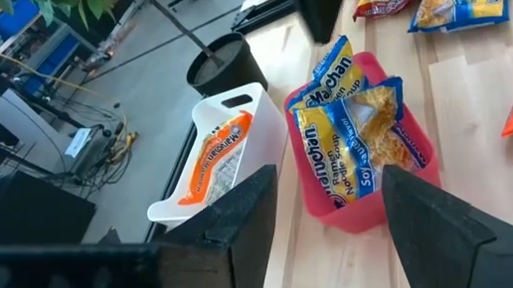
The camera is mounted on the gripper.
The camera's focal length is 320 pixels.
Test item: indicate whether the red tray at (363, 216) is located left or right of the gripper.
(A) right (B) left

(A) right

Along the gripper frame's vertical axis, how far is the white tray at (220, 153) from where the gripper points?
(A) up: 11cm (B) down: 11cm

(B) down: 11cm

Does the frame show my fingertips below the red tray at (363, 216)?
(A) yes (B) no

(B) no

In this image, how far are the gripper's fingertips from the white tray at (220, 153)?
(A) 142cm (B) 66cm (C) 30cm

(C) 30cm

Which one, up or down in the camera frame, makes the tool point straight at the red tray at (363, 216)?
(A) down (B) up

(A) down

